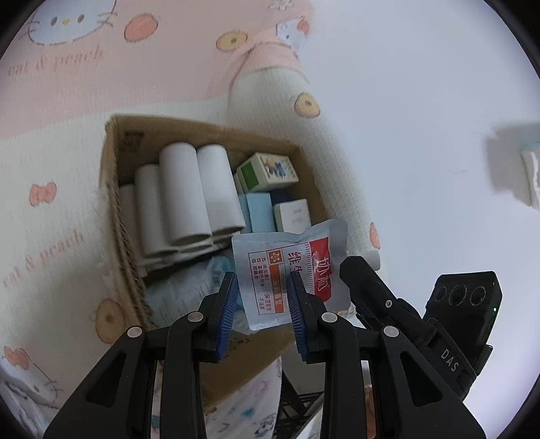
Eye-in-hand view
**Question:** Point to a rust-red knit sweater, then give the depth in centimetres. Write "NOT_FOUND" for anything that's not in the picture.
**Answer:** NOT_FOUND

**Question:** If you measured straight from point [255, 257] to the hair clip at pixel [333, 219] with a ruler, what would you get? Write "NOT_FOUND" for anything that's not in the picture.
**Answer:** NOT_FOUND

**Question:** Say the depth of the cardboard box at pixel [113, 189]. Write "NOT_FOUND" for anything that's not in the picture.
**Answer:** 10.7 centimeters

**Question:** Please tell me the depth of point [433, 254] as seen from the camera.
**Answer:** 34.6 centimeters

